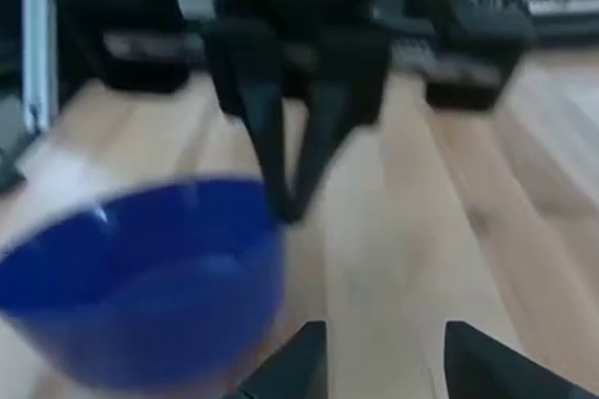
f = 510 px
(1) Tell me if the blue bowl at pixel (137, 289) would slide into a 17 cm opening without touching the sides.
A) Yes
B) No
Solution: A)
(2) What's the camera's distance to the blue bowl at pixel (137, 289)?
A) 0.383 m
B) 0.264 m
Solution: B)
